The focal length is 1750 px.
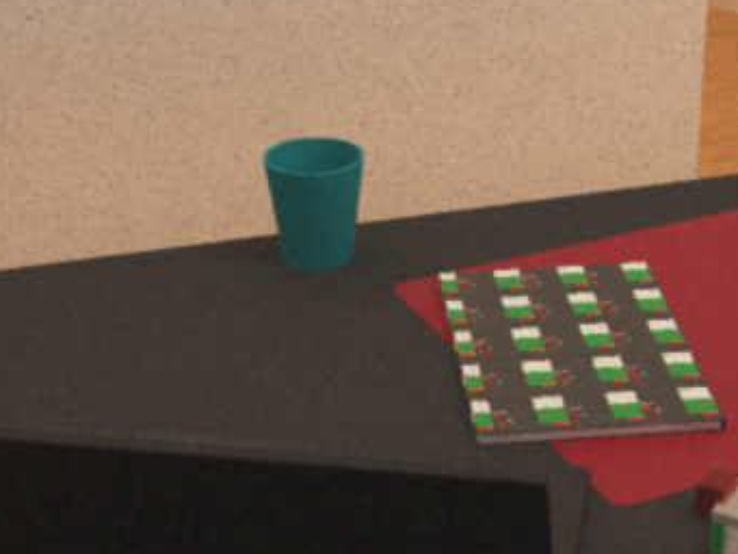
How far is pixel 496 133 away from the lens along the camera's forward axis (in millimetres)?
1769

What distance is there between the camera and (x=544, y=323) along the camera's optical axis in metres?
1.315

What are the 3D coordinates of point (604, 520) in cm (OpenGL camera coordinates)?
(14.8, -15.3, -109.5)

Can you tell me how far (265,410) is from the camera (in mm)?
1231

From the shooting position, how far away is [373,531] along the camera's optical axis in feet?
2.830

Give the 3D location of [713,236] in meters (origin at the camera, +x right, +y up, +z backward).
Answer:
(0.291, 0.034, -1.466)

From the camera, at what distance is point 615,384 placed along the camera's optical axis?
1.229 meters

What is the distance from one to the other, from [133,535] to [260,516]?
3.07 inches

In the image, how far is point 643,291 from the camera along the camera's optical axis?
53.48 inches

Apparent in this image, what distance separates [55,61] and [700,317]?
0.654 meters

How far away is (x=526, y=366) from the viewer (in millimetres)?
1255

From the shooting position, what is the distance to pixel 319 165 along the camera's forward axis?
145.8 centimetres
